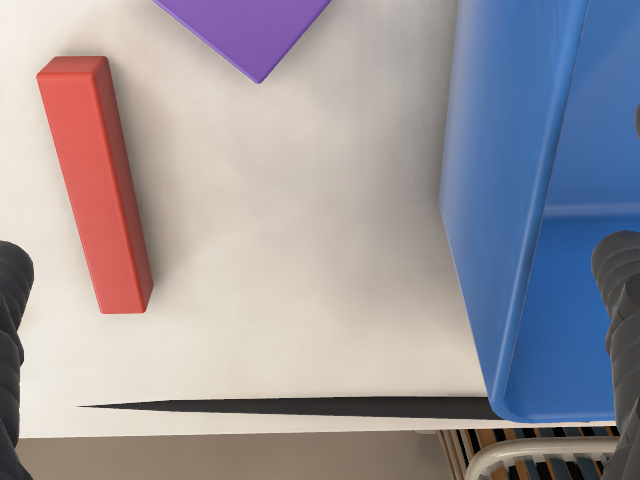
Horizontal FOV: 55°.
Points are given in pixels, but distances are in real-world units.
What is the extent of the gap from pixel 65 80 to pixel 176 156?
6.3cm

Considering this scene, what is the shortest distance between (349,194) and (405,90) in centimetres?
6.0

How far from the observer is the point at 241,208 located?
0.314 metres

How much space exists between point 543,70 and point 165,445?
129.2 cm

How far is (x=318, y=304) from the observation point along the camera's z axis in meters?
0.352

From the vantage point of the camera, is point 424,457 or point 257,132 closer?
point 257,132

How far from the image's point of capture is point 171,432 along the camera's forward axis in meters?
0.413

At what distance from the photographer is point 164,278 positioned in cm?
33.8

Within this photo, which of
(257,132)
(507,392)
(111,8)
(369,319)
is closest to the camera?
(507,392)

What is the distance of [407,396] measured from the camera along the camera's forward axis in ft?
1.306

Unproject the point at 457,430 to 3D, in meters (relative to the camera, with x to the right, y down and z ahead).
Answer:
(0.195, 0.271, 0.868)

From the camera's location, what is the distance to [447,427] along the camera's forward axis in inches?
16.44

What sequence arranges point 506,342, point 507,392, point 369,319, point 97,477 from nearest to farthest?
point 506,342
point 507,392
point 369,319
point 97,477

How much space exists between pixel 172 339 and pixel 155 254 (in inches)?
2.47

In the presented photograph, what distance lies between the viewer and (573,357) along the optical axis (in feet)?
0.767

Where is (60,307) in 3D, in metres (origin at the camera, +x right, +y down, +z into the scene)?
(-0.148, 0.038, 0.348)

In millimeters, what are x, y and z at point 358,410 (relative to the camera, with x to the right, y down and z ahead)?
(25, 110, 395)

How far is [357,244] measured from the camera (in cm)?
32.8

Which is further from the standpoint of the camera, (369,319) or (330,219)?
(369,319)

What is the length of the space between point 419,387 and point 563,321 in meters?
0.161

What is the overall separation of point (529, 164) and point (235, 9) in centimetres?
12.1

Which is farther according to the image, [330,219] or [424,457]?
[424,457]

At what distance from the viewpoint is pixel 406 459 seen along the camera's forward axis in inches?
49.62
